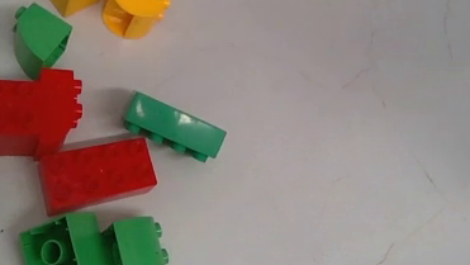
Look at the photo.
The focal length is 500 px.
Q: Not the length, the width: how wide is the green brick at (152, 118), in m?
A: about 0.022 m
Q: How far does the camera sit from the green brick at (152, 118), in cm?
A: about 31.6 cm
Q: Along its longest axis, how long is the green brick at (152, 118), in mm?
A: about 65 mm
